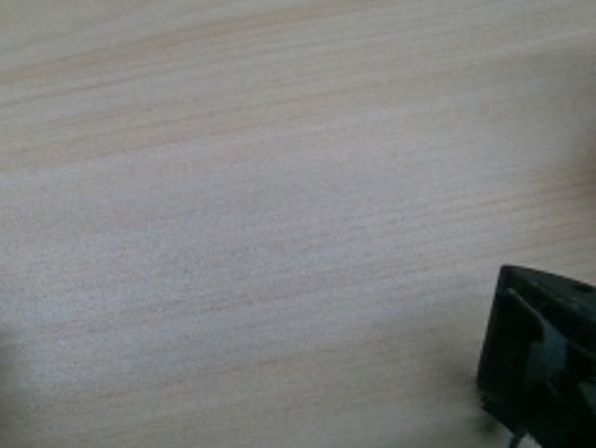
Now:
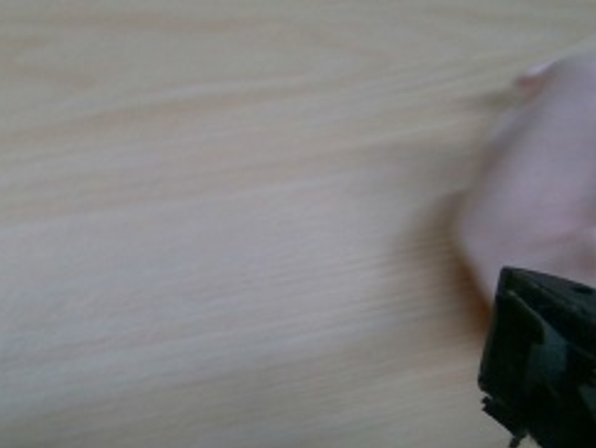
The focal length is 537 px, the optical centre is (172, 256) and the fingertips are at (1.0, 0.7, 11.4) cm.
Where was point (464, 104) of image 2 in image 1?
out of view
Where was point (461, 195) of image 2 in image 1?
out of view
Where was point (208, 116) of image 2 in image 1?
[295, 30]
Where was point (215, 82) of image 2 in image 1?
out of view
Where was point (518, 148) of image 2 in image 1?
out of view
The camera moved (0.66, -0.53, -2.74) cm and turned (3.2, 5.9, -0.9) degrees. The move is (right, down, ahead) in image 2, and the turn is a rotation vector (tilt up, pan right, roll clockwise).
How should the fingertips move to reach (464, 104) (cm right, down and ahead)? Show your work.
Match in image 1: out of view, so can't triangulate
Depth by eye ≈ 18.4 cm
Right of the camera = (x - centre x) · depth / focal length = (464 - 172) · 18.4 / 537 = 10.0 cm
Down from the camera = (y - centre y) · depth / focal length = (104 - 256) · 18.4 / 537 = -5.2 cm
From the fingertips = (right, down, depth) - fingertips = (10.0, -5.2, 18.4) - (1.0, 0.7, 11.4) = (9.0, -5.9, 7.0) cm
Between the fingers? no
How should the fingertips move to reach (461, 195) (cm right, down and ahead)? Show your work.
Match in image 1: out of view, so can't triangulate
Depth by eye ≈ 16.4 cm
Right of the camera = (x - centre x) · depth / focal length = (461 - 172) · 16.4 / 537 = 8.8 cm
Down from the camera = (y - centre y) · depth / focal length = (195 - 256) · 16.4 / 537 = -1.9 cm
From the fingertips = (right, down, depth) - fingertips = (8.8, -1.9, 16.4) - (1.0, 0.7, 11.4) = (7.8, -2.6, 5.0) cm
Between the fingers? no
